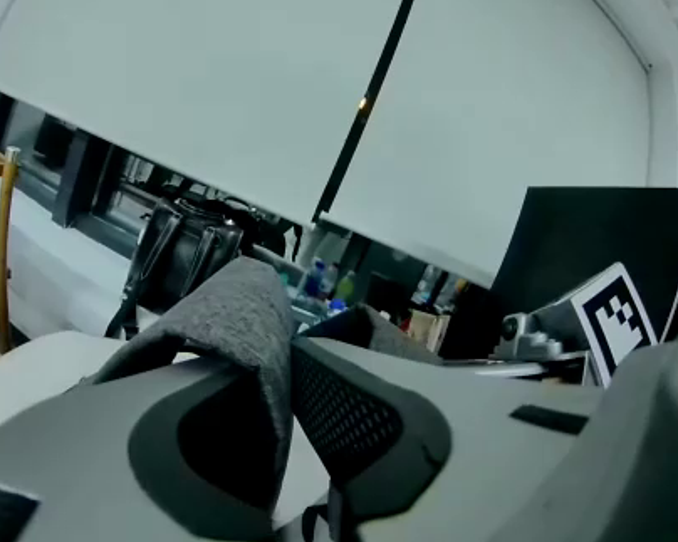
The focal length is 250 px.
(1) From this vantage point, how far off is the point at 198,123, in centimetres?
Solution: 52.6 centimetres
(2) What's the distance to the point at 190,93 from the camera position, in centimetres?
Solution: 49.3 centimetres
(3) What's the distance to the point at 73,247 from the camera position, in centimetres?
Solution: 53.1 centimetres
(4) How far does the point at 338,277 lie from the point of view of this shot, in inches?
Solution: 45.0 inches
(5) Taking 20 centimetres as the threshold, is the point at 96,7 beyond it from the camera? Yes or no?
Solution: yes
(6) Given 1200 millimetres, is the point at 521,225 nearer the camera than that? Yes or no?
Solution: yes
